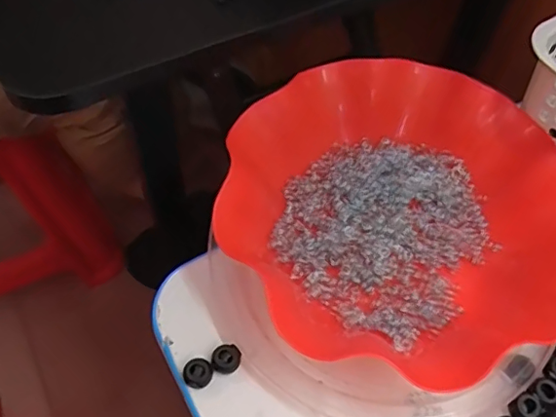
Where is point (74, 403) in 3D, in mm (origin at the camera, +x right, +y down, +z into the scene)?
(-429, 412, 1146)

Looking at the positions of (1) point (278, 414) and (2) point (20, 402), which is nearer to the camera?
(1) point (278, 414)

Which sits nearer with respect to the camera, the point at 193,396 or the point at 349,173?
the point at 193,396

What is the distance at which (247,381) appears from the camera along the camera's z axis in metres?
0.338

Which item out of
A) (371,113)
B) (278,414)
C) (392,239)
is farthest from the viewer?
(371,113)

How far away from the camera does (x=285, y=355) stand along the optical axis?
1.137 ft

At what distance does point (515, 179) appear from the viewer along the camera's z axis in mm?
376

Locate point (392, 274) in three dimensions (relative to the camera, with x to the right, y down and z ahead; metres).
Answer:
(0.078, 0.044, 0.367)

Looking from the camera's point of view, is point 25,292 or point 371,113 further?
point 25,292

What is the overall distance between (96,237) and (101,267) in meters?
0.086

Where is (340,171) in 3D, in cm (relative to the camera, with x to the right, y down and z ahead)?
(4.6, -2.7, 40.3)

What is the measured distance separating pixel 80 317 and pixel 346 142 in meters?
0.854

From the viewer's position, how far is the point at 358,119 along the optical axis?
16.18 inches

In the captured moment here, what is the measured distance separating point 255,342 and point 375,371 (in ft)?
0.257

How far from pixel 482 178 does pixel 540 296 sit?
102mm

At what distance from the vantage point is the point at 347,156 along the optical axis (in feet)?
1.342

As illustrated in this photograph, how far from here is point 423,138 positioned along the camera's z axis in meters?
0.409

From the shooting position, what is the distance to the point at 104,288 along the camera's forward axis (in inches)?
42.56

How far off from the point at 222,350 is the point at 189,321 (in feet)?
0.107

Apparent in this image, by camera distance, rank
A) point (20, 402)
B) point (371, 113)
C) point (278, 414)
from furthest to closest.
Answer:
point (20, 402) > point (371, 113) > point (278, 414)

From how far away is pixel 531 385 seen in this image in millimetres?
327

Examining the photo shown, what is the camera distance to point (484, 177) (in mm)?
394

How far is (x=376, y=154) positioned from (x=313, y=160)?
0.048 m
